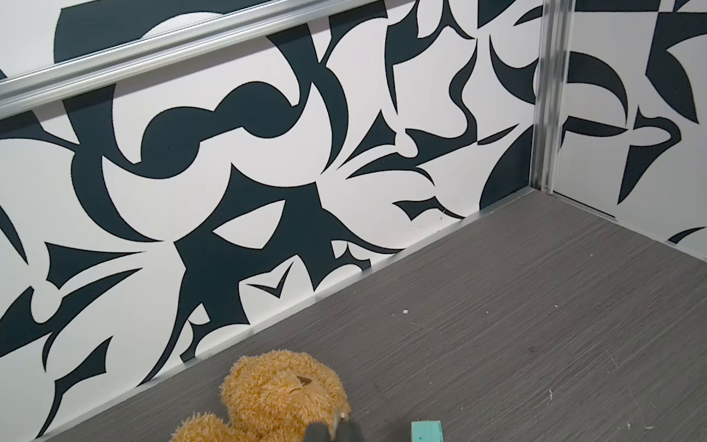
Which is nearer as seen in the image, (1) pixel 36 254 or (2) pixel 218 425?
(2) pixel 218 425

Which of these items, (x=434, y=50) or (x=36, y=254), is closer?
(x=36, y=254)

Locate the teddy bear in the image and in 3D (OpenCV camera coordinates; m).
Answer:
[271, 411], at (-0.083, 0.180, 0.375)

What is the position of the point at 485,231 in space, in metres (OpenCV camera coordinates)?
(0.242, 0.019, 0.726)

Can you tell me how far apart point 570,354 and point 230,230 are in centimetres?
48.9

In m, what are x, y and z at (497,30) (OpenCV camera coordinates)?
(0.243, -0.303, 0.673)

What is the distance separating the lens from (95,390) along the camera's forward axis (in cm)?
55.6

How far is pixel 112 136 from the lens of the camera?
1.496 ft

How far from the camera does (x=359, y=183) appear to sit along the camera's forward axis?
656 mm

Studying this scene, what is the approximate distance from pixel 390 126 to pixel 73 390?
62.5 centimetres

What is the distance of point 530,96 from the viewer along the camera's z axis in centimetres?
76.8

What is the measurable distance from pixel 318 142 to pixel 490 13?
35.2 centimetres

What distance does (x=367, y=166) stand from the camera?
2.137ft

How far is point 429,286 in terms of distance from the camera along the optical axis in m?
0.636

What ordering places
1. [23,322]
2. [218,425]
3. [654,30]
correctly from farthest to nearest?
[654,30] → [23,322] → [218,425]

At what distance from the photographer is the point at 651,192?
2.231 ft

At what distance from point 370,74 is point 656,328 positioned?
499 millimetres

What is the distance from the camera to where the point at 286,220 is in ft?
2.013
